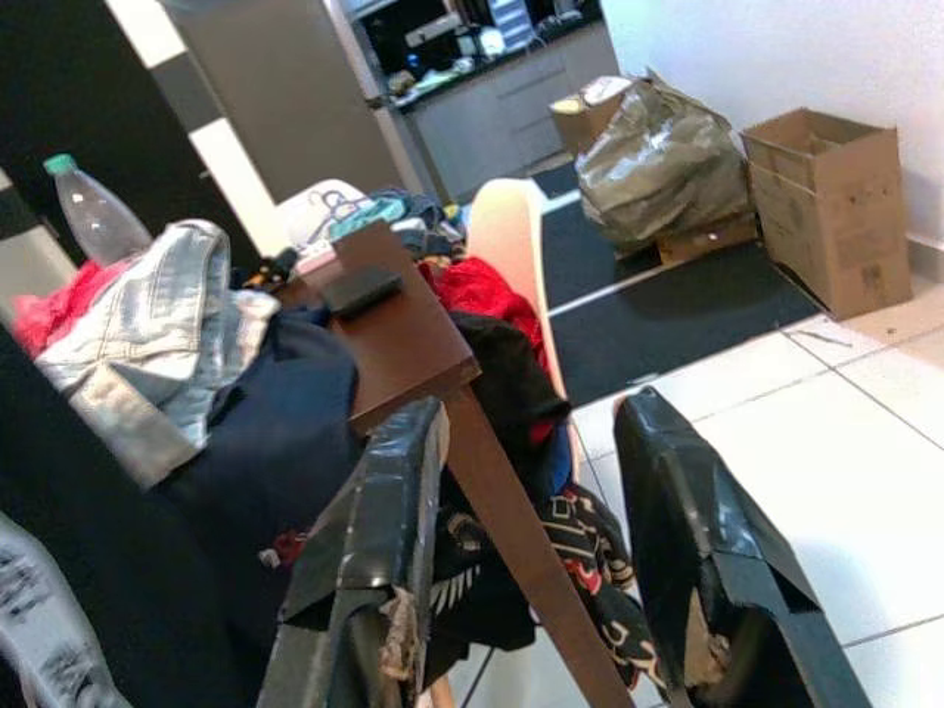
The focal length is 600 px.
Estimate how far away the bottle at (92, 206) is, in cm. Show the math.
True size ≈ 7.4 cm
Opposite edges: (69, 226), (111, 191)
Size in pixels = √((111 - 69)² + (226 - 191)²) = 55 px
Depth = focal length × true size / size in pixels = 600 × 7.4 / 55 = 80.7 cm
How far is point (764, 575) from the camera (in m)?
0.064
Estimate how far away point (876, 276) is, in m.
1.238
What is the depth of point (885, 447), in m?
0.980
